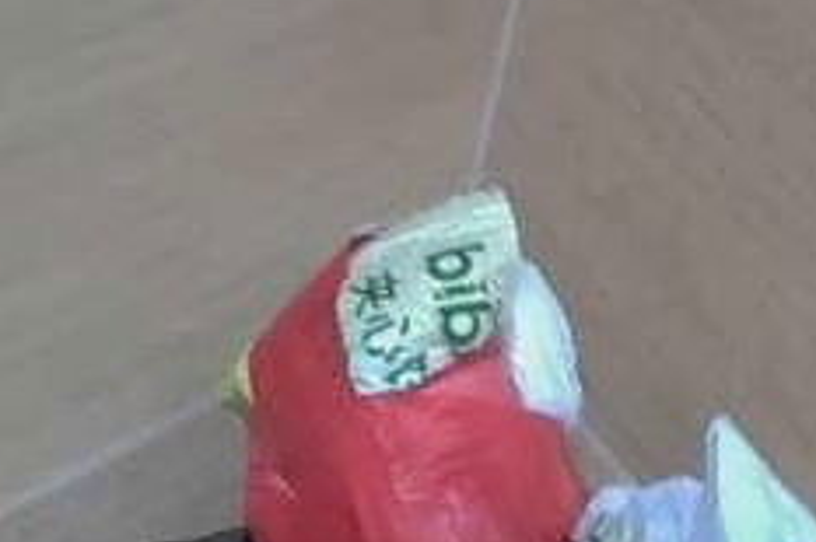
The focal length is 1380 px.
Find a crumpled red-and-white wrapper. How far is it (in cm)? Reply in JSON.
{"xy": [439, 449], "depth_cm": 16.6}
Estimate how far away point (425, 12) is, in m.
0.30
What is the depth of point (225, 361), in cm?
24.0
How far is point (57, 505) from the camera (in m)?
0.22
